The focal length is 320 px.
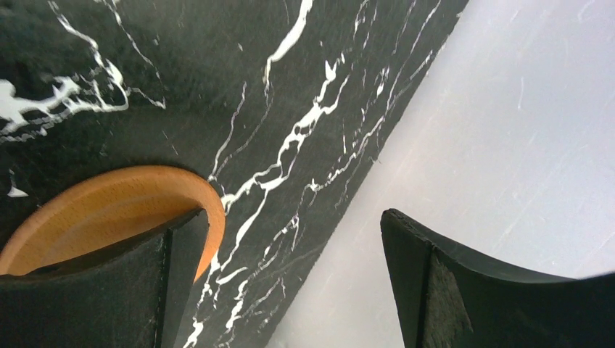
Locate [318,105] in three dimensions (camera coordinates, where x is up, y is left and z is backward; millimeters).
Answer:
(41, -6, -180)

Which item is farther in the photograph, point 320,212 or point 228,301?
point 320,212

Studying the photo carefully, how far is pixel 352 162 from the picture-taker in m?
0.244

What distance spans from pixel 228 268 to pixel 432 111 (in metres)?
0.221

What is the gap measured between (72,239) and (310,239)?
0.180m

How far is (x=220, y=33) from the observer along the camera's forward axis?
4.63 inches

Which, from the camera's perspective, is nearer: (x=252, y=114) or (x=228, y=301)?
(x=252, y=114)

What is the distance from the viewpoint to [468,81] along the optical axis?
0.893ft

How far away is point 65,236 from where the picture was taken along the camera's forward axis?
0.111m

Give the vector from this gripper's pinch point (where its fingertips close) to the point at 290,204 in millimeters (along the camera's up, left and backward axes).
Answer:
(-1, 4, -66)

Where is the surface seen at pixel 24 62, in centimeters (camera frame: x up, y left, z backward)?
(3.1, 7.7, -8.4)

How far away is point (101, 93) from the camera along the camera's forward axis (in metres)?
0.101

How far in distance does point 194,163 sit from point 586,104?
10.66 inches

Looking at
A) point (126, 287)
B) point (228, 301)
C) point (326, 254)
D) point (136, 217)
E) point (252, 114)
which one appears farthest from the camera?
point (326, 254)

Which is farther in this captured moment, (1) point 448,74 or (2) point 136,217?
(1) point 448,74

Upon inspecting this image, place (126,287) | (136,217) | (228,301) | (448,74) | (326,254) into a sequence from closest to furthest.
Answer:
(126,287) → (136,217) → (228,301) → (448,74) → (326,254)

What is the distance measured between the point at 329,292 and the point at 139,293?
28.3 centimetres

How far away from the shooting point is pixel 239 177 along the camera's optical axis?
167 mm

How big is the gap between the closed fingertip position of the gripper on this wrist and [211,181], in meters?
0.043

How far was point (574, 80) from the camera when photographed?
0.756 ft

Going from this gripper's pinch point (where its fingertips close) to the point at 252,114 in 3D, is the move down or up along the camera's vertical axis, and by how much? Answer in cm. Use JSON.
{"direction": "up", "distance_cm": 4.8}

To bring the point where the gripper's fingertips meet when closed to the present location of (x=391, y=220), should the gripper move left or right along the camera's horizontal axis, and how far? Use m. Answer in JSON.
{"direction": "right", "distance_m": 0.043}

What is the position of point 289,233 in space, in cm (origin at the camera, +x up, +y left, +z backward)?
(-4.2, 1.4, -23.5)

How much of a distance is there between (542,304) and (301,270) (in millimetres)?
252

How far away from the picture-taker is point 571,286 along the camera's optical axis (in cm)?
4.3

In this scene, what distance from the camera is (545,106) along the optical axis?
0.787ft

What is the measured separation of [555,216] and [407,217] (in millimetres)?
179
